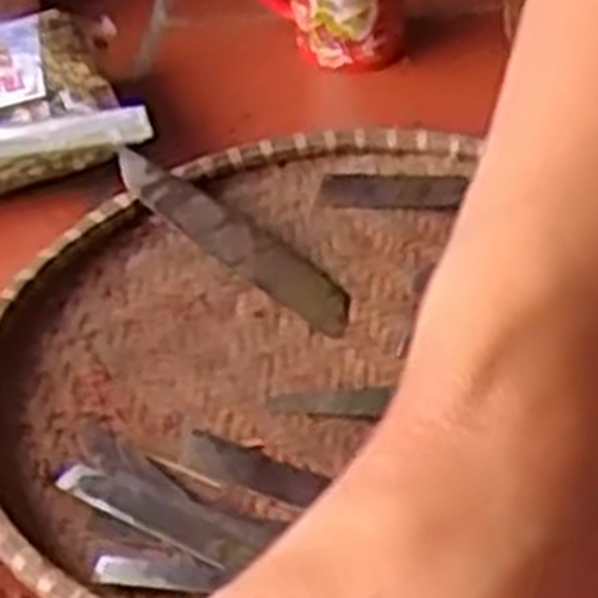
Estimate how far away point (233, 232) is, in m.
0.67
